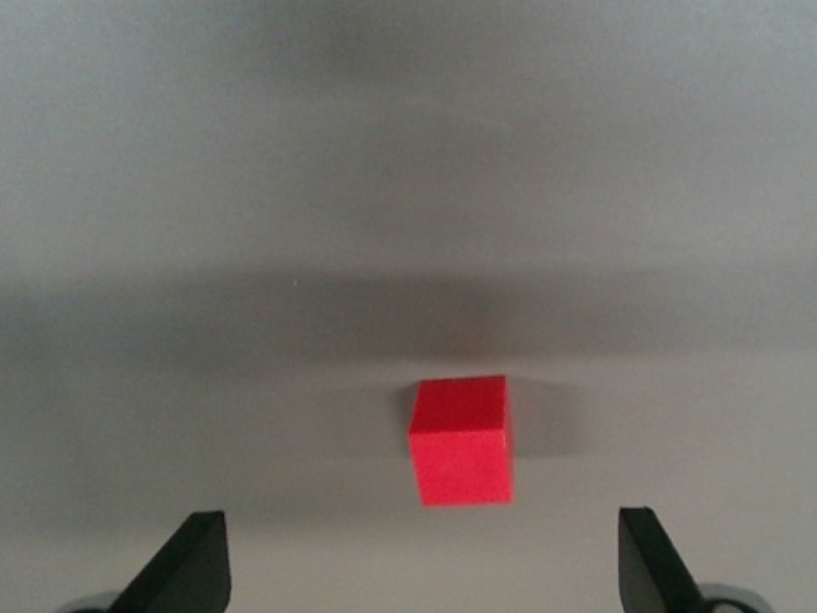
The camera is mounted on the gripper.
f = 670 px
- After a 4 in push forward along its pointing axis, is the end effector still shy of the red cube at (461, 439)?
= nope
